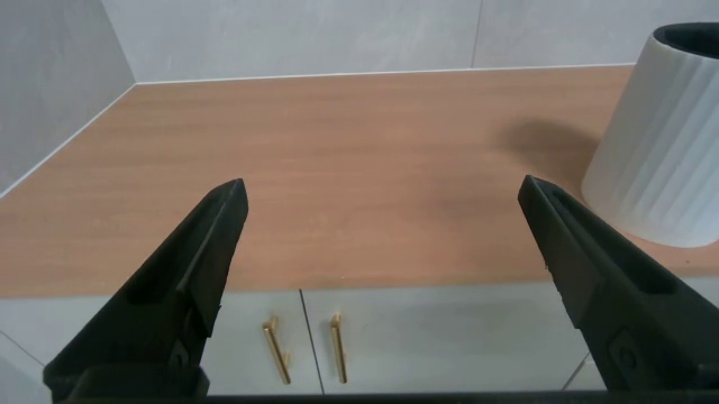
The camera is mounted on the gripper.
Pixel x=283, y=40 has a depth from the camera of 31 inches.
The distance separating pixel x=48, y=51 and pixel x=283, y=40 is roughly 16 inches.
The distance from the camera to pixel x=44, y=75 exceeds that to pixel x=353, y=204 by 4 inches.
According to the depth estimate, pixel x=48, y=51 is 24 inches from the camera.
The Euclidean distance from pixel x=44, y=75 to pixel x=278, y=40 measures 17 inches.
